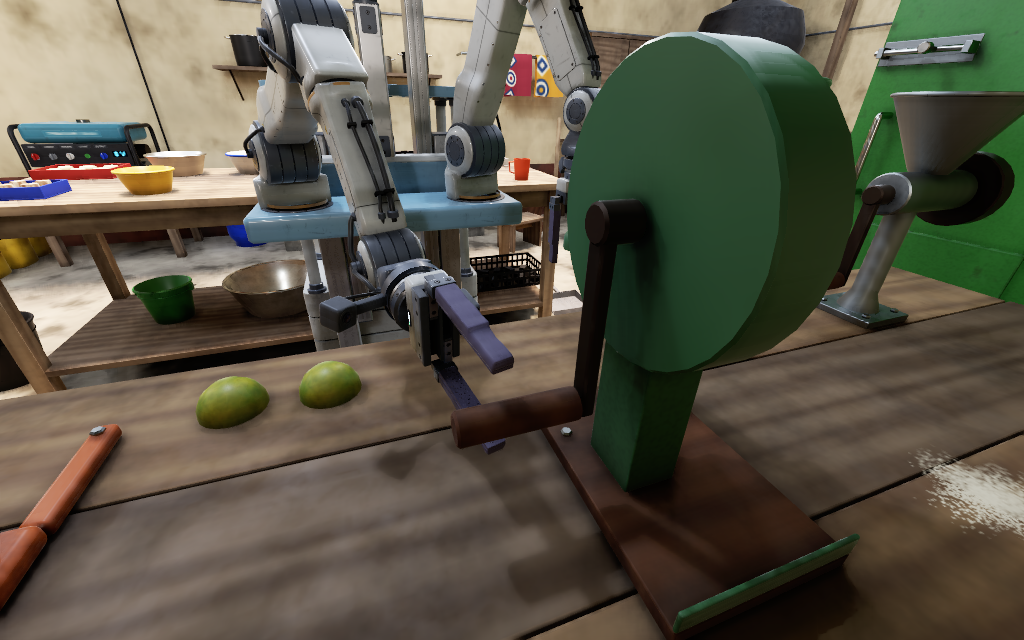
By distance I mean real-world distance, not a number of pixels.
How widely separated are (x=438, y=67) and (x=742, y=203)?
4.23 m

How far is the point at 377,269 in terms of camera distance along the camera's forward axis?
0.44 meters

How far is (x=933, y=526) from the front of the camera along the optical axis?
0.34 meters

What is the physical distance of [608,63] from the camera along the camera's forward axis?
394.9 centimetres

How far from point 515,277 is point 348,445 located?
2034 mm

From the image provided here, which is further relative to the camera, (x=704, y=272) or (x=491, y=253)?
(x=491, y=253)

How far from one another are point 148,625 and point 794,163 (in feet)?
1.48

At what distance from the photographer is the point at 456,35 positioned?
3.63 m

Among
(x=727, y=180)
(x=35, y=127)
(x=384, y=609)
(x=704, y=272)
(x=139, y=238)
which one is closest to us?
(x=727, y=180)

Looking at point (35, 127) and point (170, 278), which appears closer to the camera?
point (170, 278)

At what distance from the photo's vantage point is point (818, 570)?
0.962ft

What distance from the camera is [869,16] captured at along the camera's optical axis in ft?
11.41

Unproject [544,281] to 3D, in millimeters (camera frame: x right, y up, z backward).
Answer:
(165, 195, -2062)

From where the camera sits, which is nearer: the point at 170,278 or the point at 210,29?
the point at 170,278

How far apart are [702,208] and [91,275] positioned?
4.01 meters

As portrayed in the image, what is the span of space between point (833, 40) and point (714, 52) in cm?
501.8

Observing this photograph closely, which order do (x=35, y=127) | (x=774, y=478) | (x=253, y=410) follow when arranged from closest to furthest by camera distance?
(x=774, y=478) → (x=253, y=410) → (x=35, y=127)

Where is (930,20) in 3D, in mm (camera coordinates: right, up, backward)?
(931, 666, -905)

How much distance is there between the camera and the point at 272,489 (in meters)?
0.36

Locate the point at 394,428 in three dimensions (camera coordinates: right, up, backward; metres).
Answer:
(-0.124, -0.115, -0.430)

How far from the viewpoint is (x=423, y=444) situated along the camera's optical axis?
410 millimetres

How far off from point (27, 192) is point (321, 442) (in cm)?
173.4

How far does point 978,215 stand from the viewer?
61.9 centimetres
